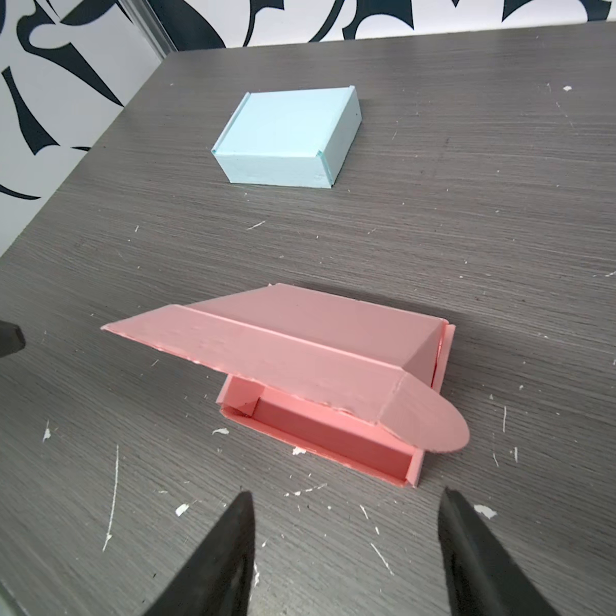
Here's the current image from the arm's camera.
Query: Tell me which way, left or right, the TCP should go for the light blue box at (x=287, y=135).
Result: left
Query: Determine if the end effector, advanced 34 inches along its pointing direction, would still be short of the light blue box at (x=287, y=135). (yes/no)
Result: no
